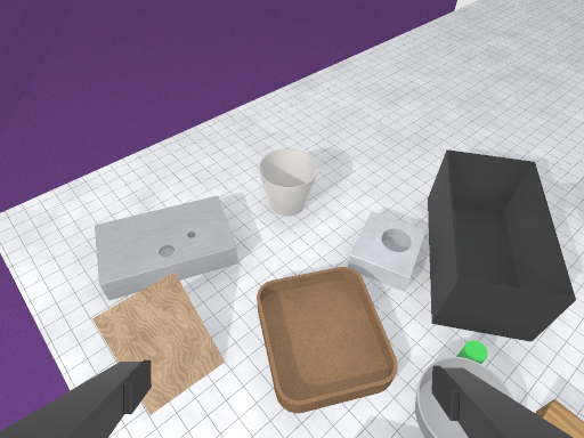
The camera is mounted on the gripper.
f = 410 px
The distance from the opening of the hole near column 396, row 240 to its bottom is 2 cm.
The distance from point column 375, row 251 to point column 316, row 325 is 12 cm.
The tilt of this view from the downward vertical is 41°.
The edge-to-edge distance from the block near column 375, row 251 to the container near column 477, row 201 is 1 cm.
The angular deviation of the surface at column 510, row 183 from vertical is 0°.
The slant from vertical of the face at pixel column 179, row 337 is 49°.
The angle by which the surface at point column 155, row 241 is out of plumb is 90°.
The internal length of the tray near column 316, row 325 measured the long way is 13 cm.
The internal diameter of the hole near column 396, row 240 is 4 cm.
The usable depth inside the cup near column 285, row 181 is 6 cm.
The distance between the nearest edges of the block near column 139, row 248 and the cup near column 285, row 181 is 6 cm.
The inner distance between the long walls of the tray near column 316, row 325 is 12 cm.
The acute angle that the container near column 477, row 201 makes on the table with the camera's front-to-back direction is 9°.
